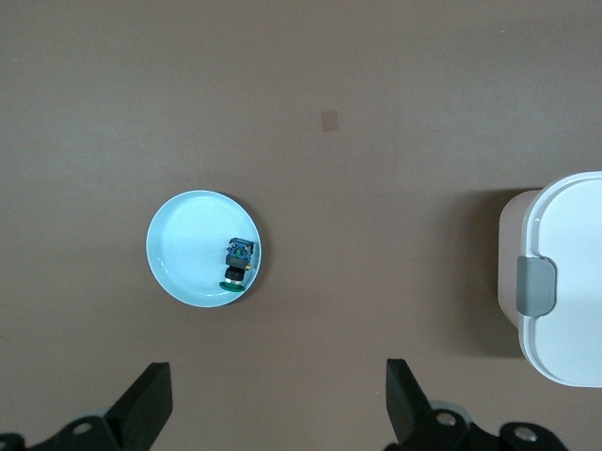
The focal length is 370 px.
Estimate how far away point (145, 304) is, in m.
0.607
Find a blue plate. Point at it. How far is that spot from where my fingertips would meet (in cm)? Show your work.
Where the fingertips would meet: at (281, 367), depth ≈ 16.4 cm
Blue plate: at (193, 227), depth ≈ 57.8 cm
Ahead = object depth - fingertip depth = 57.8 - 16.4 = 41.4 cm
Right of the fingertips ≈ -16.5 cm
Down from the fingertips ≈ -6.5 cm
Distance = √(ahead² + right² + down²) = √(41.4² + (-16.5)² + (-6.5)²) = 45.0 cm
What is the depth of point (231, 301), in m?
0.563
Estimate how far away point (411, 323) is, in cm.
56.2
